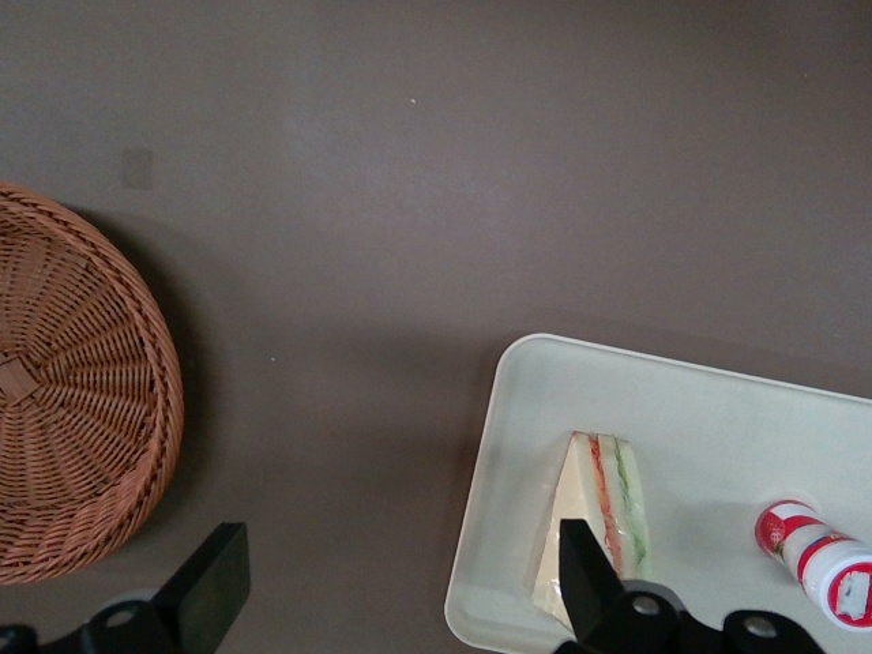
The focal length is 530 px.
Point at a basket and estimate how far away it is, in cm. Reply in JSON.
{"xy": [68, 436], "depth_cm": 41.1}
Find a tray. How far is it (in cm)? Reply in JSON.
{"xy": [709, 424], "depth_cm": 40.8}
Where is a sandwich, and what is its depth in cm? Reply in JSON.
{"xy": [606, 518], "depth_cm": 37.1}
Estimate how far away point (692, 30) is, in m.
0.373
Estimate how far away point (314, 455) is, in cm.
42.4
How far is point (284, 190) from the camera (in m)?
0.396
